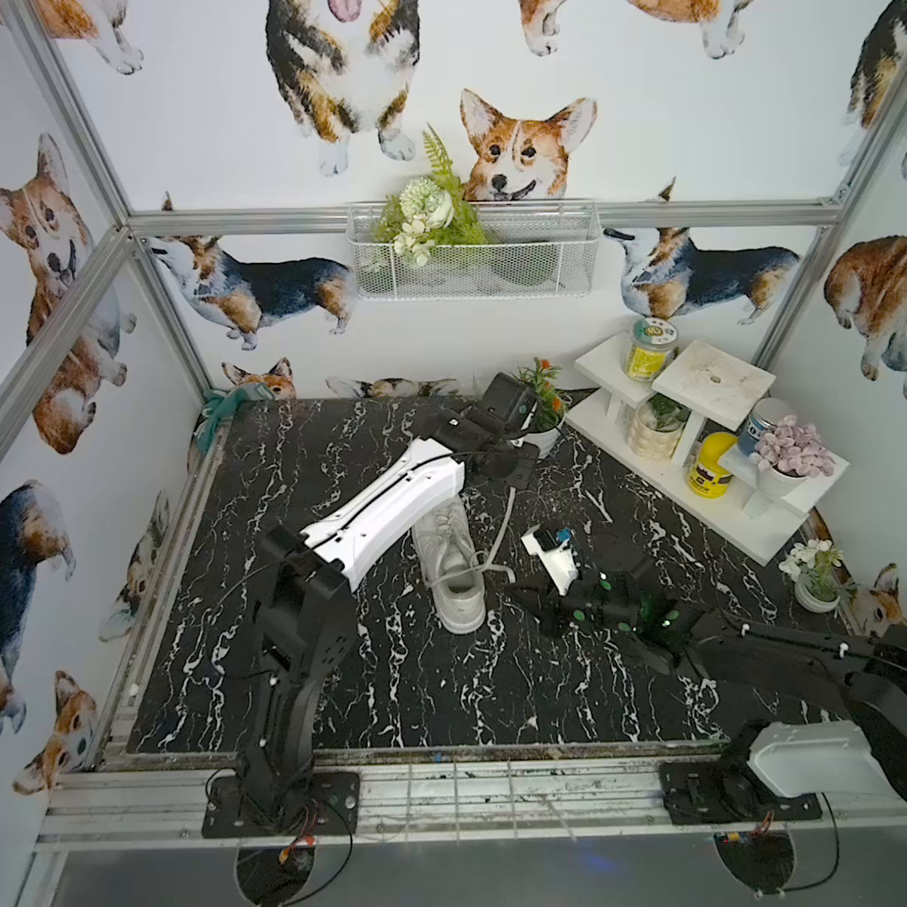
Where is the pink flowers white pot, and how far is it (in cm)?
(793, 451), 80.4 cm
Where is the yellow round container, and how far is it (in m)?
(706, 478), 1.009 m
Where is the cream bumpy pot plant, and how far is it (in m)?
(654, 432), 1.055 m
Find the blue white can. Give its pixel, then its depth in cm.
(764, 416), 87.0 cm
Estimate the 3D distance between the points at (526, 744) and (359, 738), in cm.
23.9
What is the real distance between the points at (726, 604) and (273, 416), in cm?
94.8
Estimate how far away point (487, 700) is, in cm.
84.2
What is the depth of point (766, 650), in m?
0.55
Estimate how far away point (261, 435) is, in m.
1.18
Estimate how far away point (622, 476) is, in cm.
110.4
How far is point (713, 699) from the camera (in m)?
0.84
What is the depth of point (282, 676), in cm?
54.8
